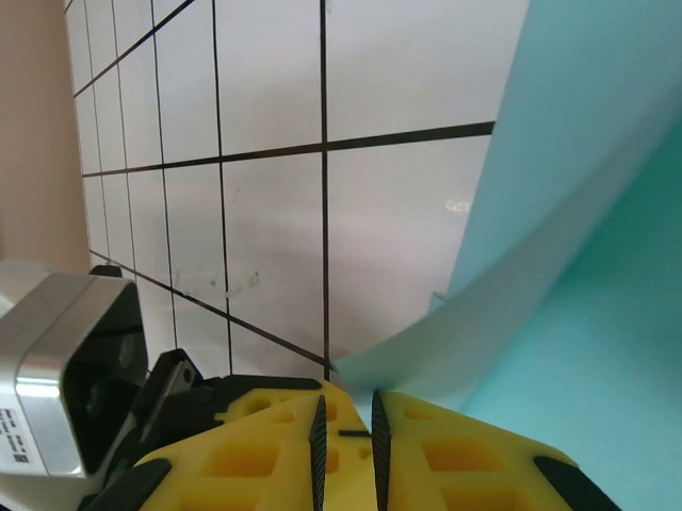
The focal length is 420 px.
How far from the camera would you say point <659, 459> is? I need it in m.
0.103m
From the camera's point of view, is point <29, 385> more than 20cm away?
no
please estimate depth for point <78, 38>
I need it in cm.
48.9cm
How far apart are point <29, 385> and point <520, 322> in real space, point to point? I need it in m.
0.127m
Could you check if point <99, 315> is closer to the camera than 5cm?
no
